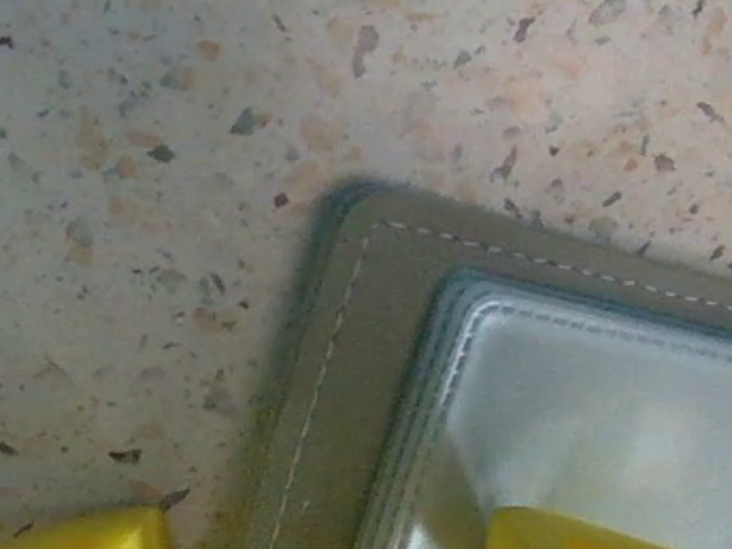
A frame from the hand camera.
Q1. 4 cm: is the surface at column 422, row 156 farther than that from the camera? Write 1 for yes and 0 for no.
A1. 1

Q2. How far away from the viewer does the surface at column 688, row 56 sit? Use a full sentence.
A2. The surface at column 688, row 56 appears at a camera distance of 9.3 cm.

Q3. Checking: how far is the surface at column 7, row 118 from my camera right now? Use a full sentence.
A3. The depth of the surface at column 7, row 118 is 7.4 cm.

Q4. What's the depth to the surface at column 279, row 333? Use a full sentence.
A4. The depth of the surface at column 279, row 333 is 8.9 cm.

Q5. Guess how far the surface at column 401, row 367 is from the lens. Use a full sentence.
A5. From the lens, the surface at column 401, row 367 is about 9.3 cm away.

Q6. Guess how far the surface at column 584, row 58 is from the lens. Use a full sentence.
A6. The camera sees the surface at column 584, row 58 at a depth of 9.0 cm.

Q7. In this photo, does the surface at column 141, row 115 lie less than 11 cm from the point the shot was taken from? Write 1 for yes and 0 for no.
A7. 1

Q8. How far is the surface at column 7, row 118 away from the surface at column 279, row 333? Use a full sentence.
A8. The surface at column 7, row 118 and the surface at column 279, row 333 sit about 3.5 cm from each other.

